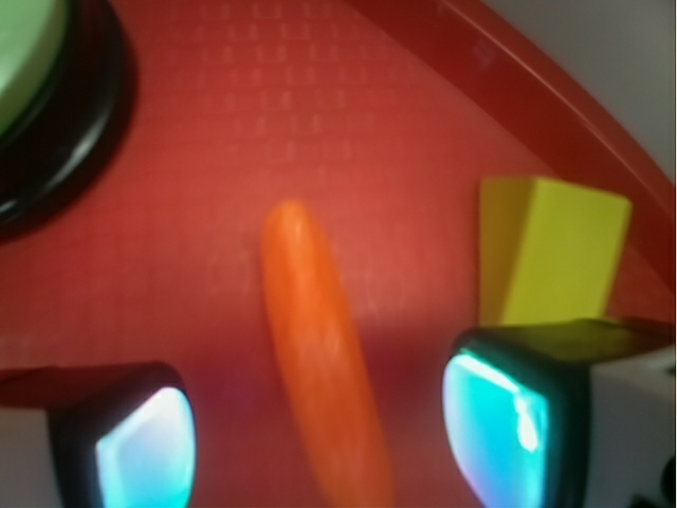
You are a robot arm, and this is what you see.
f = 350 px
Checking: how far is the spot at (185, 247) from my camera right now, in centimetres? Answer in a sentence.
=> The range from the camera to the spot at (185, 247) is 8.6 centimetres.
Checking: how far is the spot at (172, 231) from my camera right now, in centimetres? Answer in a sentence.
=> The range from the camera to the spot at (172, 231) is 8.6 centimetres.
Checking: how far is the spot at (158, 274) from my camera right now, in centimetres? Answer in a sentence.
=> The range from the camera to the spot at (158, 274) is 8.4 centimetres.
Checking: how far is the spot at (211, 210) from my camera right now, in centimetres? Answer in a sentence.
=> The range from the camera to the spot at (211, 210) is 8.8 centimetres.
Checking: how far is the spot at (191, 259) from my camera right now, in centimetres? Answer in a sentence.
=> The range from the camera to the spot at (191, 259) is 8.6 centimetres.
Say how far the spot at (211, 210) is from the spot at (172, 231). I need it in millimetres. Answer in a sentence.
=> Going straight from the spot at (211, 210) to the spot at (172, 231) covers 11 millimetres.
